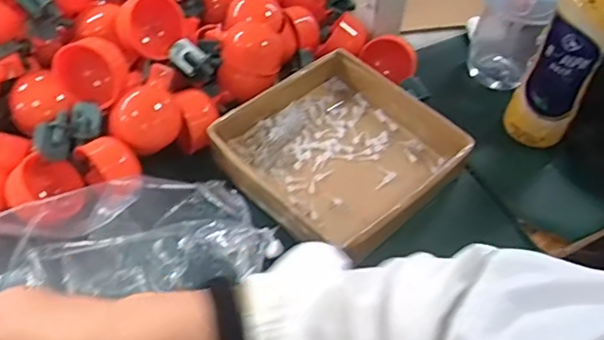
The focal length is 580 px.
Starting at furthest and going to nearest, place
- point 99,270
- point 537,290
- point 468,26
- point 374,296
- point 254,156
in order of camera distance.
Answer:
point 468,26, point 254,156, point 99,270, point 374,296, point 537,290

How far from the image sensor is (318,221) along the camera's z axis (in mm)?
531

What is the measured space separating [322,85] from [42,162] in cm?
30.3

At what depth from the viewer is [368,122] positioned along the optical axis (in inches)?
24.40

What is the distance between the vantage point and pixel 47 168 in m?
0.532

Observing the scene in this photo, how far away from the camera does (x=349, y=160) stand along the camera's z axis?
0.586 meters

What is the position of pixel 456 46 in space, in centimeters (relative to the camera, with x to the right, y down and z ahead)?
(19.0, -15.2, 71.7)

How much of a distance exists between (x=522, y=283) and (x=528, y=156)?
0.320 metres

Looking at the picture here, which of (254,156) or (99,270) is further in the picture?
(254,156)

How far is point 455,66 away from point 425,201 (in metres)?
0.214

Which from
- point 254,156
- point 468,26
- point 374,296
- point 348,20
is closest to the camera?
point 374,296

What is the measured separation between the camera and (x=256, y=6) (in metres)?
0.644

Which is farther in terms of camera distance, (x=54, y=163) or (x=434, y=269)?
(x=54, y=163)

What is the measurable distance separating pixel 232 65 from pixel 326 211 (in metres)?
0.179

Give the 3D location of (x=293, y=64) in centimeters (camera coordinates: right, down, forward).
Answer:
(-1.0, -12.0, 66.2)

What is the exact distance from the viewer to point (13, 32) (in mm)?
537

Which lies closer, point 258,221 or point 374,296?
point 374,296

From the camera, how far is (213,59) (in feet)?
1.923

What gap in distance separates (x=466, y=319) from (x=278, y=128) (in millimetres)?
312

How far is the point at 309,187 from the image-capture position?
56.0 cm

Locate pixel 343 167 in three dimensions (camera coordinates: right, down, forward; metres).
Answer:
(0.042, -0.003, 0.577)

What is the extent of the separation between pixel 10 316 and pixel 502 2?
0.527 metres

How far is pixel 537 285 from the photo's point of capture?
12.95 inches
